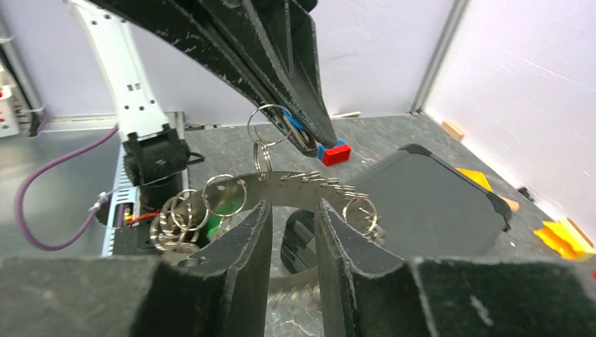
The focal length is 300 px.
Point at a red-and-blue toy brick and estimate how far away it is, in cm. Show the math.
Position in the image: (332, 156)
Endpoints: (317, 156), (350, 150)
Apparent size = √((350 − 317)² + (156 − 150)²) = 34 px
True size ≈ 7.3 cm
Depth = focal length × true size ÷ apparent size = 300 × 7.3 ÷ 34 = 64.4 cm
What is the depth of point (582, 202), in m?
0.604
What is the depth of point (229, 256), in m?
0.078
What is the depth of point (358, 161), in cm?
69.8
